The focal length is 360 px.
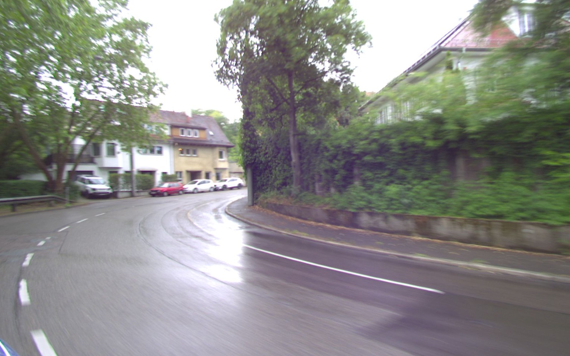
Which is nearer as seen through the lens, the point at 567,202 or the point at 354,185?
the point at 567,202

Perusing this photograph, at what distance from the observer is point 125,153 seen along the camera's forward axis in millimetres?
33930

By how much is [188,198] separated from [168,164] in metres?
6.07

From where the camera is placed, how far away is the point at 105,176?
38.6 metres

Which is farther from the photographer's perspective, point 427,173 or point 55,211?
point 55,211

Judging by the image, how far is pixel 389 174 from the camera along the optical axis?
35.5ft

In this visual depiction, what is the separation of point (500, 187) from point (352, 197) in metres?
4.61

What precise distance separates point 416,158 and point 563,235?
399 cm

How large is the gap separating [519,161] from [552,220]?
179cm

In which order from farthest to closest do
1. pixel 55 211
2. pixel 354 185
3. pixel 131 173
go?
pixel 131 173
pixel 55 211
pixel 354 185

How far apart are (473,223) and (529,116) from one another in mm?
2734

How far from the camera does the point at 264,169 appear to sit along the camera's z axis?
18.9 meters

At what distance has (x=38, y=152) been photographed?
3347cm

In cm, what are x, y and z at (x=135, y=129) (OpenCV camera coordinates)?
(-1176, -368, 2833)

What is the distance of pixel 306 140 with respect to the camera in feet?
48.0

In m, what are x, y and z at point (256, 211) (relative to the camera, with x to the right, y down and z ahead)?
(-1.48, 1.68, 18.60)

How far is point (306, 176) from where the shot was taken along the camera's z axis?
14.4m

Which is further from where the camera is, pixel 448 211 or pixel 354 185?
pixel 354 185

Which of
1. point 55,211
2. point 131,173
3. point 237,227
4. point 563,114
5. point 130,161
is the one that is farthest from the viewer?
point 131,173

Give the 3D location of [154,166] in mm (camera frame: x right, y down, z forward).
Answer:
(-15340, -1312, 42318)

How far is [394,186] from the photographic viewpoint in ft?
35.4

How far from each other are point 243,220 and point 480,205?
925 centimetres

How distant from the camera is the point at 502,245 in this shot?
25.4 ft
